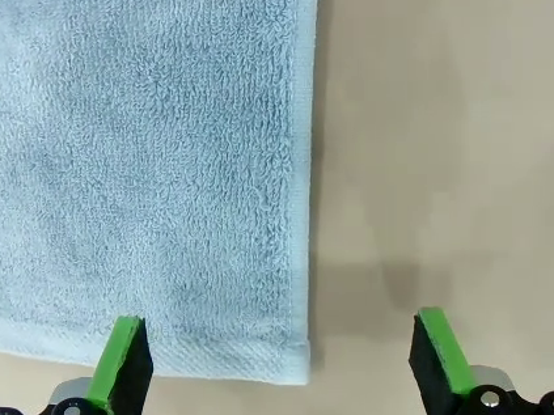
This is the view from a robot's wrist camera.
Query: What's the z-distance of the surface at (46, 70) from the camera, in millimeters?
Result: 135 mm
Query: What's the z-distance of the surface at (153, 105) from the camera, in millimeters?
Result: 137 mm
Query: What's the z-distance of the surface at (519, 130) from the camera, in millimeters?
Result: 130 mm
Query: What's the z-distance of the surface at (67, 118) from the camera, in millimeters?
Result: 140 mm
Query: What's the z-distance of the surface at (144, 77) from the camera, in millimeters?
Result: 134 mm
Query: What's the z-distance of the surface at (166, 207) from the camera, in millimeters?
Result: 148 mm
